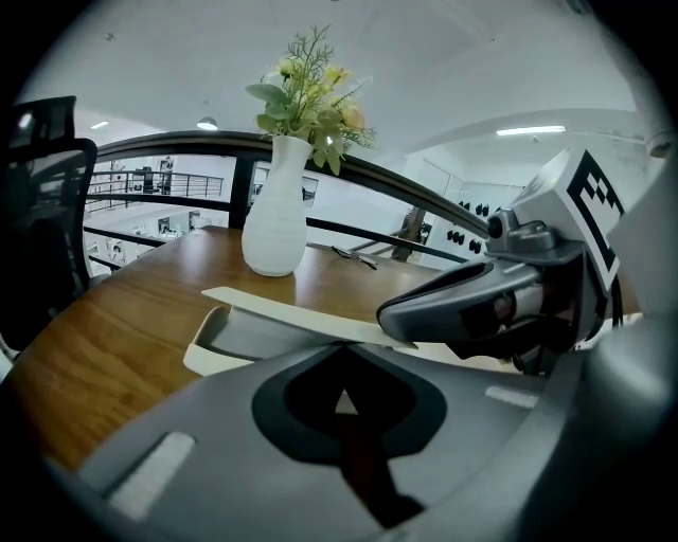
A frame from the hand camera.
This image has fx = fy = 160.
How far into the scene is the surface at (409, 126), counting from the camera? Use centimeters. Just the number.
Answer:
211.2
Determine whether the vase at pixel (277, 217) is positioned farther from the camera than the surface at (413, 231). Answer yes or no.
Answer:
no
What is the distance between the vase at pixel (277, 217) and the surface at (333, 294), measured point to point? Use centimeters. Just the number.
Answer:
13.8
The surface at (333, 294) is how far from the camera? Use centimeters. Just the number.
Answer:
24.1
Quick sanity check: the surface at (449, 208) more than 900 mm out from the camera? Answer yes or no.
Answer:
no
